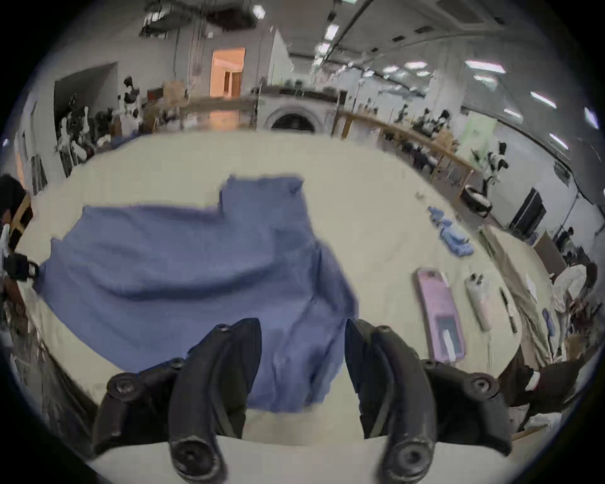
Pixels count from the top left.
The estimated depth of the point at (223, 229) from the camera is 26.7 cm.
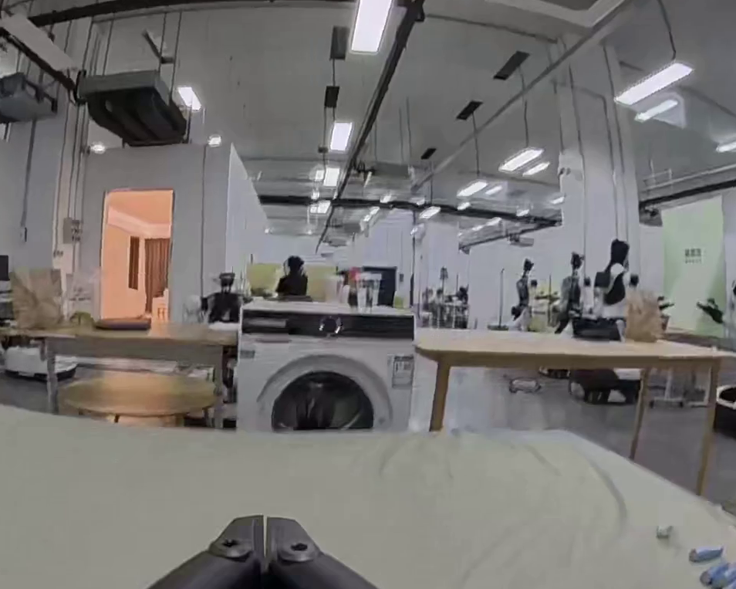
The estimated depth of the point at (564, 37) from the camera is 611.9 cm.
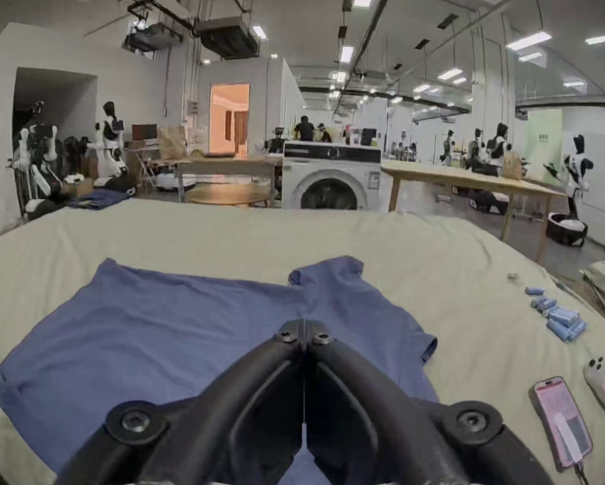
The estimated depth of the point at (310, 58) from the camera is 721.4 cm.
